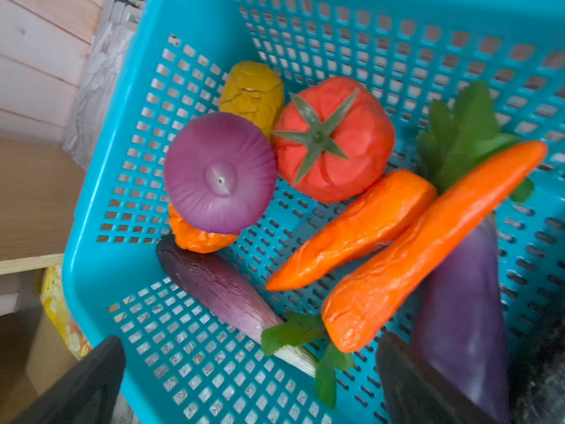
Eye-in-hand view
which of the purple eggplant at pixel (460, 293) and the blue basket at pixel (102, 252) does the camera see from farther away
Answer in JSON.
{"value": "blue basket"}
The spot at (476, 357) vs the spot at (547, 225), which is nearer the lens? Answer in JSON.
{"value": "spot at (476, 357)"}
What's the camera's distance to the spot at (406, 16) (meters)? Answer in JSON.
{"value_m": 0.119}
